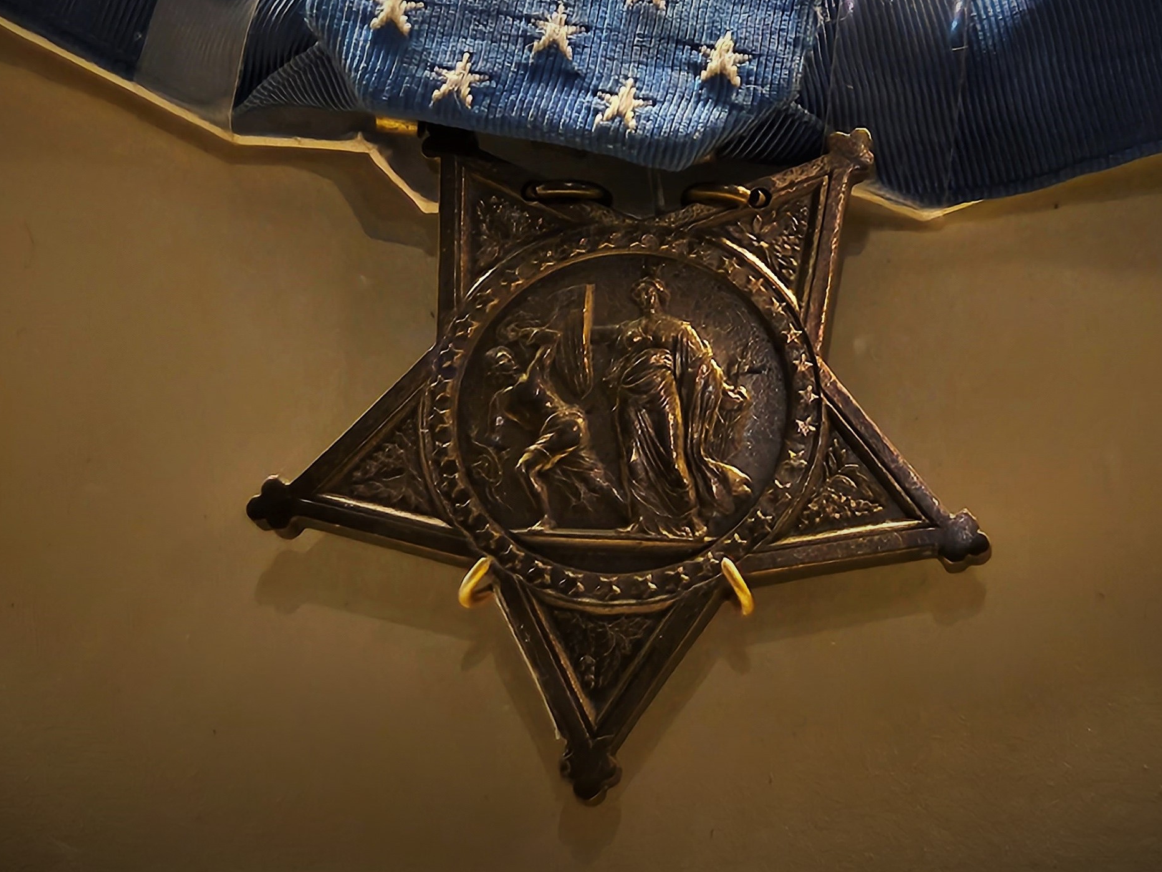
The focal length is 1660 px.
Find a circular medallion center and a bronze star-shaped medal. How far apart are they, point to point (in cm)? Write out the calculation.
Circular medallion center: pixel (621, 413), depth ≈ 11.8 cm
Bronze star-shaped medal: pixel (627, 425), depth ≈ 11.8 cm
Offset in the image plane ≈ 0.1 cm
Depth offset = 11.8 - 11.8 = 0.0 cm
Distance = √(offset in the image plane² + depth offset²) = √(0.1² + 0.0²) = 0.1 cm
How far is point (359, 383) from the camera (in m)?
0.125
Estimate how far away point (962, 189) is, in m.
0.123
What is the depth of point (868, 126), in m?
0.121
